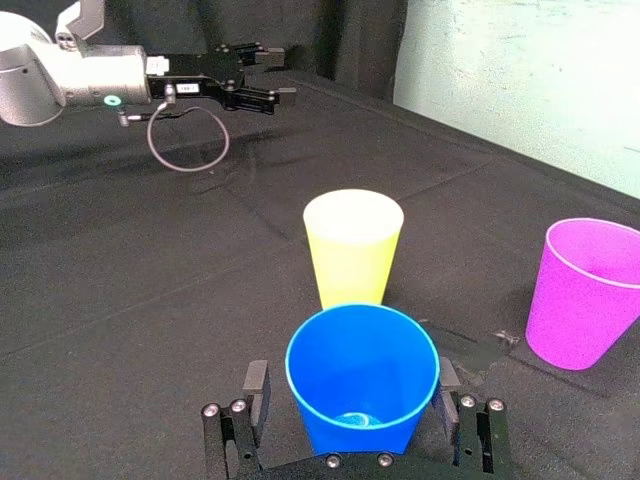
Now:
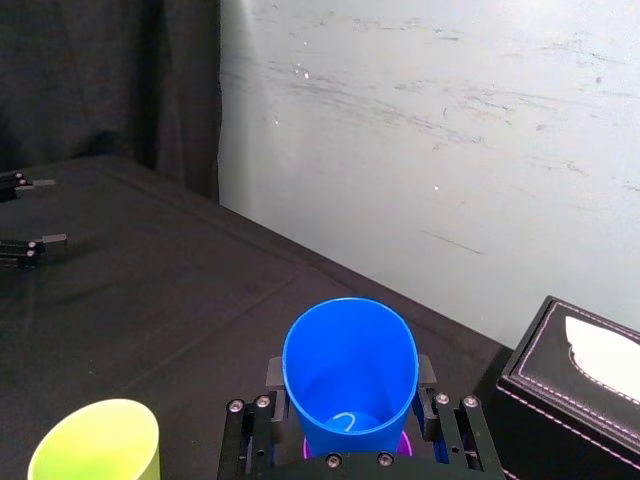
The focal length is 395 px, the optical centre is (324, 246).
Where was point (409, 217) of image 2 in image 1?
[612, 131]
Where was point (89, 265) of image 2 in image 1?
[293, 142]
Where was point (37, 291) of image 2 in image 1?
[255, 155]
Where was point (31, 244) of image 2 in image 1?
[271, 92]
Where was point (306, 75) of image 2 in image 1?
out of view
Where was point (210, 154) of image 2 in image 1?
[387, 70]
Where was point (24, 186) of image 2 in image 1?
[262, 52]
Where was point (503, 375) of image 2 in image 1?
out of view
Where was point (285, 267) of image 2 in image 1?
[475, 155]
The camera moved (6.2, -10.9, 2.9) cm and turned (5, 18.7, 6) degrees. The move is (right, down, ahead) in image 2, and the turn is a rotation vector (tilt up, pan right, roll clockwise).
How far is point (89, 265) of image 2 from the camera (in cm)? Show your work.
Same point in image 1: (293, 142)
Lens distortion: small
Without the rotation = (293, 142) rotated by (-5, -18.7, -6) degrees = (147, 182)
Disparity in y = 182 − 265 = -83 px
Pixels from centre = 182 − 246 = -64 px
Depth = (focal length × move down − pixels from centre × move ahead) / disparity = (395 × (-10.9) − (-64) × 2.9) / (-83) = (-4305.5 − (-185.6)) / (-83) = -4119.9 / (-83) = 49.6 cm
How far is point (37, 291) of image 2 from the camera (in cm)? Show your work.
Same point in image 1: (255, 155)
Lens distortion: small
Without the rotation = (255, 155) rotated by (-5, -18.7, -6) degrees = (102, 198)
Disparity in y = 198 − 291 = -93 px
Pixels from centre = 198 − 246 = -48 px
Depth = (focal length × move down − pixels from centre × move ahead) / disparity = (395 × (-10.9) − (-48) × 2.9) / (-93) = (-4305.5 − (-139.2)) / (-93) = -4166.3 / (-93) = 44.8 cm
